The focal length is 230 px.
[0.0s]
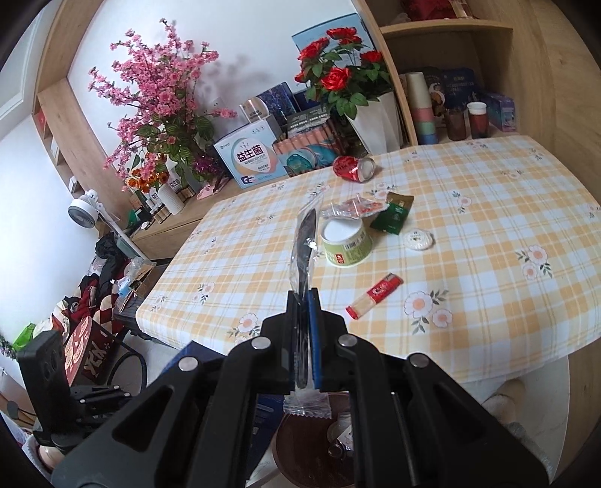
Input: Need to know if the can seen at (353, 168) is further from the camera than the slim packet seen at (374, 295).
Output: yes
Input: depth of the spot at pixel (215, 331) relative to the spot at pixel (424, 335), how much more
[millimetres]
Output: 149 millimetres.
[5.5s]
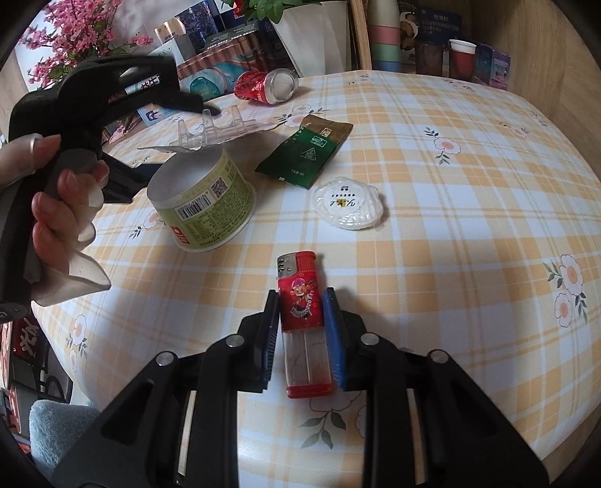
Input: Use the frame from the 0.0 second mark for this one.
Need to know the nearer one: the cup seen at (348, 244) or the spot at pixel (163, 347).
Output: the cup seen at (348, 244)
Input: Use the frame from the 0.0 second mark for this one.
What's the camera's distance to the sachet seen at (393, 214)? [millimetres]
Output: 391 millimetres or so.
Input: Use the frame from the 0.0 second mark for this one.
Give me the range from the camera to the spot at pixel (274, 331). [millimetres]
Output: 90 millimetres, roughly.
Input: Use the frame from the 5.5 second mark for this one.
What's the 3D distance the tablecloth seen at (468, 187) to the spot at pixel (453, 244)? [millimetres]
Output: Straight line: 66 millimetres.
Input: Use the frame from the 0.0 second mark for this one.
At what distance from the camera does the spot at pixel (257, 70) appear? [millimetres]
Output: About 830 millimetres.
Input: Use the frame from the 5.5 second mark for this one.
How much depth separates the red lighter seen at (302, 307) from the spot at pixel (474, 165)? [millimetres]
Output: By about 46 millimetres.
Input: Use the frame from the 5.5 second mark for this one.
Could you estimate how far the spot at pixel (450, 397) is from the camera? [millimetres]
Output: Somewhere near 45 millimetres.
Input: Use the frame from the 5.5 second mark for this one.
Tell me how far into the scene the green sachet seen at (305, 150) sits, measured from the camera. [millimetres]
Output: The green sachet seen at (305, 150) sits about 198 millimetres away.
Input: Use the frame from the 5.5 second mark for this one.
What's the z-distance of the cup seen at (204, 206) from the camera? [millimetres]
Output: Approximately 149 millimetres.
